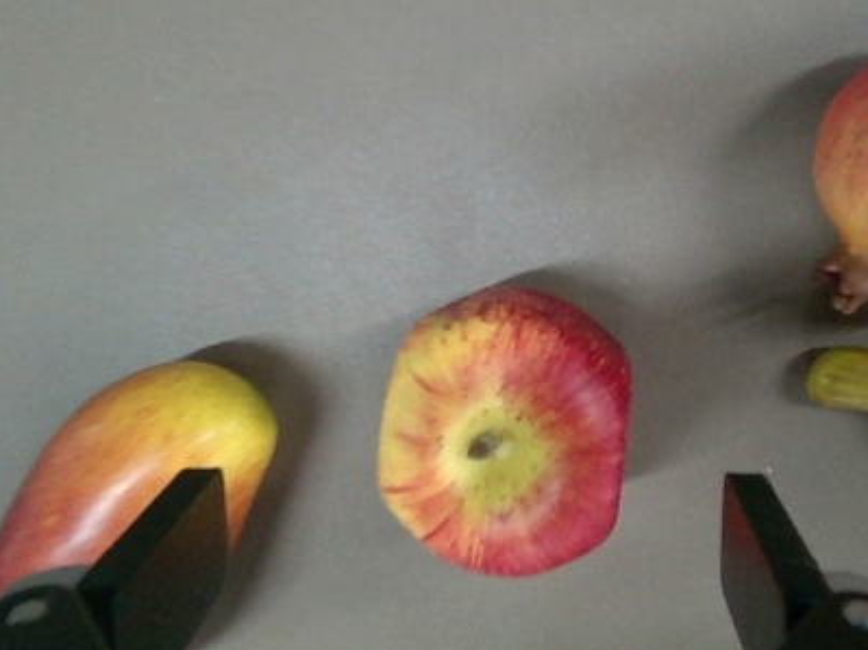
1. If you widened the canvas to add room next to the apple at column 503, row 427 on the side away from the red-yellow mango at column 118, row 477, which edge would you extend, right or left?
right
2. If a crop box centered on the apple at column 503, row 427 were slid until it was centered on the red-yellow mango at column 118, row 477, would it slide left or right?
left
